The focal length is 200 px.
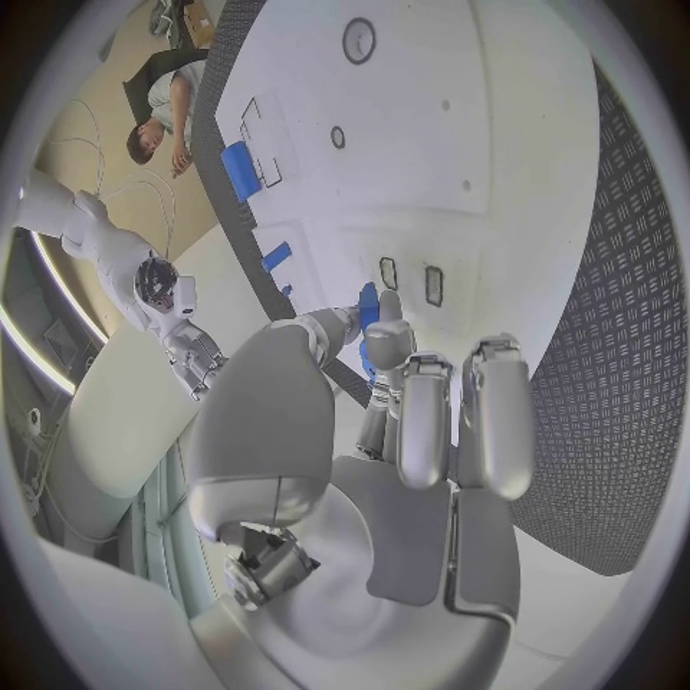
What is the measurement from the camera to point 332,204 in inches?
5.61

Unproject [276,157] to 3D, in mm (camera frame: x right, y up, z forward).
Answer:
(-61, 131, 130)

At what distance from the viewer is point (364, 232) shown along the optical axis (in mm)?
136

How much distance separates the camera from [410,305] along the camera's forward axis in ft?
0.461

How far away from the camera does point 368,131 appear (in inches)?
3.23

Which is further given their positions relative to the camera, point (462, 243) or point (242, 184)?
point (242, 184)

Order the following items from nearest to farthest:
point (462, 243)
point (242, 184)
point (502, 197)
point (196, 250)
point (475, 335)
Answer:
1. point (502, 197)
2. point (462, 243)
3. point (475, 335)
4. point (242, 184)
5. point (196, 250)

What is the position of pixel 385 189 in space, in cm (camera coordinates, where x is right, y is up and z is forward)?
(2.2, 7.5, 9.9)

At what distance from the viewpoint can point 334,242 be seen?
17.1cm

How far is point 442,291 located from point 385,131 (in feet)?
0.267

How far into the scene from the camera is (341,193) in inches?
4.89

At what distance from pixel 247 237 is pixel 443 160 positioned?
1.405ft

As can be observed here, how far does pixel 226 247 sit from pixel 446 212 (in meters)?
1.324

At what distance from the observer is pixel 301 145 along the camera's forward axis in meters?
0.126

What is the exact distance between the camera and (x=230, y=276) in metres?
1.118

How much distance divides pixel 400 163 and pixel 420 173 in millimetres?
12

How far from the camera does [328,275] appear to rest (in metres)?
0.211

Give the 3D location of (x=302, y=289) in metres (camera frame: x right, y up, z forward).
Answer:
(-0.063, 0.066, 0.266)

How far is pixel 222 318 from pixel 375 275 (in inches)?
52.93

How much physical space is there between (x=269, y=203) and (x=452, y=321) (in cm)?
24.1

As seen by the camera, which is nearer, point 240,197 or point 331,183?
point 331,183

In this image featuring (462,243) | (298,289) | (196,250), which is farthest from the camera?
(196,250)

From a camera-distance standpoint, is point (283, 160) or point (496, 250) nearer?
point (496, 250)
